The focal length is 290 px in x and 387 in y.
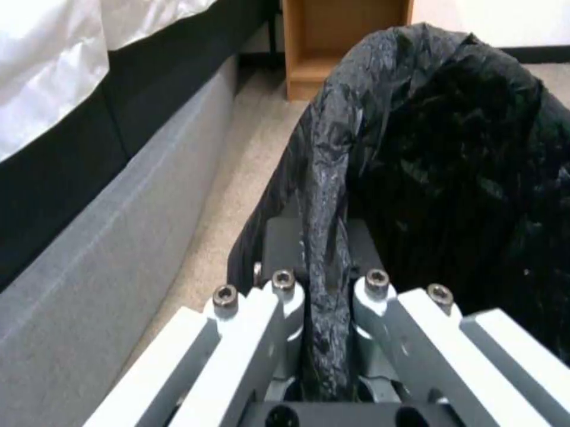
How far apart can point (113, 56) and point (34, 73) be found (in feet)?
0.39

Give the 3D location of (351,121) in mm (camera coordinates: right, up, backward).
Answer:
(27, 28, -118)

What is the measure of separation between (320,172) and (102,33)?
277 millimetres

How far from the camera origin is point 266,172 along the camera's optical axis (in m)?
0.77

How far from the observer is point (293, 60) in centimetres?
106.5

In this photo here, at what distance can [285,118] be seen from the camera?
97.6cm

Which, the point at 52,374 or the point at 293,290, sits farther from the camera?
the point at 52,374

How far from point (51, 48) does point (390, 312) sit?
0.967ft

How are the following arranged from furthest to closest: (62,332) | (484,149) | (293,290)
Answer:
1. (62,332)
2. (484,149)
3. (293,290)

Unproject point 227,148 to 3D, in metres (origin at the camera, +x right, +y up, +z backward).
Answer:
(-0.170, 0.143, -0.873)

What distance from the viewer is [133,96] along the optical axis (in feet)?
1.23

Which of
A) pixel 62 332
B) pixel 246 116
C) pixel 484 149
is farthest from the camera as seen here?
pixel 246 116

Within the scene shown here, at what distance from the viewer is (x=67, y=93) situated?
25.5 cm

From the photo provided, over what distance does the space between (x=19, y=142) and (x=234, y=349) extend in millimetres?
257

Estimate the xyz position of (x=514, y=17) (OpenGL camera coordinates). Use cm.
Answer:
(83.6, 52.8, -104.3)

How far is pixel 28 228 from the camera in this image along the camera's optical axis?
0.26m

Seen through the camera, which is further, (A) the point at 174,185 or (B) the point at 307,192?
(A) the point at 174,185

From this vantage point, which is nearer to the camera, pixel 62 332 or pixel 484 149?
pixel 484 149

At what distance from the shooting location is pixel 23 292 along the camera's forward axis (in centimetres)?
24.7

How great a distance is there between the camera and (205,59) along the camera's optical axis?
583 millimetres

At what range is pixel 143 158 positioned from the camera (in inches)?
15.59

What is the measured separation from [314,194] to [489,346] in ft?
0.20

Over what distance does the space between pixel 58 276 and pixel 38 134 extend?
97mm
